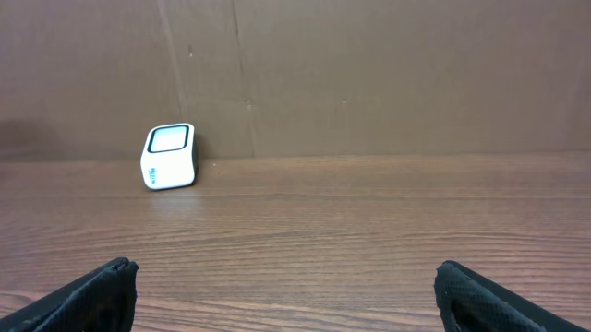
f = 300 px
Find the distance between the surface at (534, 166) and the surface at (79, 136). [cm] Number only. 95.5
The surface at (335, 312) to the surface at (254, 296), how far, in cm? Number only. 8.7
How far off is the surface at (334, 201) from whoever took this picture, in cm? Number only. 47.5
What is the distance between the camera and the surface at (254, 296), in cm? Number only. 31.8
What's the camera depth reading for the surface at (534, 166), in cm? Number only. 53.4
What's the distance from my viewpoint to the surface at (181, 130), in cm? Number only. 59.0
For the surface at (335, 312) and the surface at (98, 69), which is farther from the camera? surface at (98, 69)
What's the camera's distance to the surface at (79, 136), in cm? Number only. 70.0
